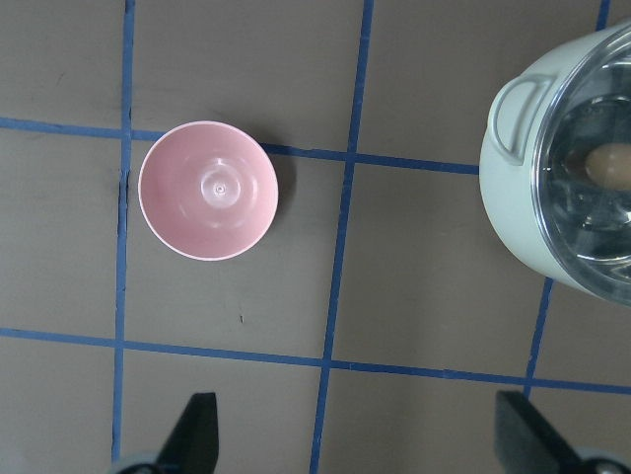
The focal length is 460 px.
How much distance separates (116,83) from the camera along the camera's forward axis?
0.473 m

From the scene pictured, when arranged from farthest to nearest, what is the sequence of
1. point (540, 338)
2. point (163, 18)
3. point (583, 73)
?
point (540, 338) → point (163, 18) → point (583, 73)

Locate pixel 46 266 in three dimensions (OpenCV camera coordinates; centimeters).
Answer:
(-30.5, 3.3, 50.8)

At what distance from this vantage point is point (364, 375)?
0.533 meters

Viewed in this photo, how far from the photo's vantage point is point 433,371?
1.749 ft

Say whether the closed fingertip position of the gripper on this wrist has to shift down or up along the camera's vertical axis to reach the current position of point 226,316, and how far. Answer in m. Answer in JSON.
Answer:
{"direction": "down", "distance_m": 0.033}

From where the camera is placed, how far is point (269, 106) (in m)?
0.477

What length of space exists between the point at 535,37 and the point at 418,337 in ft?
1.125

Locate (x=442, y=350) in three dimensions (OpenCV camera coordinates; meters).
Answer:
(0.142, 0.132, 0.528)

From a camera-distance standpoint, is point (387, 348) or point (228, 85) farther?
point (387, 348)

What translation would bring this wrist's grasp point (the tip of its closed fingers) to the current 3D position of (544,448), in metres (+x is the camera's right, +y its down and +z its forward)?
(0.044, -0.006, -0.047)

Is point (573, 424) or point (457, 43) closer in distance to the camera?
point (457, 43)

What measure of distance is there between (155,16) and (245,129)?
0.143 meters

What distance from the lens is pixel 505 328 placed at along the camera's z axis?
0.523 m

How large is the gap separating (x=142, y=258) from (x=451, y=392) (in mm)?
388

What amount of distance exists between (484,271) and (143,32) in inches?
17.42

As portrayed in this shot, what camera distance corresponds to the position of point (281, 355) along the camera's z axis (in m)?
0.528

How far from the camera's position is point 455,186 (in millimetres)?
494

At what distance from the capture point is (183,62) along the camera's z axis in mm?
469

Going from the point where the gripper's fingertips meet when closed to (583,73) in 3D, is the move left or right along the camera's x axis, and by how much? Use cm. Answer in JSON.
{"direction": "right", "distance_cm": 19.2}

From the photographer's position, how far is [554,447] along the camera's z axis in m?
0.111

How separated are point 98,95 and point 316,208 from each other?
257 millimetres

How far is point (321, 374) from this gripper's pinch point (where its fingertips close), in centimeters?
38.7

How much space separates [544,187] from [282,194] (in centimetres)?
25.5

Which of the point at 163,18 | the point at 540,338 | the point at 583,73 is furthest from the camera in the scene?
the point at 540,338

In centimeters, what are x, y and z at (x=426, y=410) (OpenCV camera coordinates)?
(12.7, 20.7, 54.2)

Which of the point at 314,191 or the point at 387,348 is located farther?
the point at 387,348
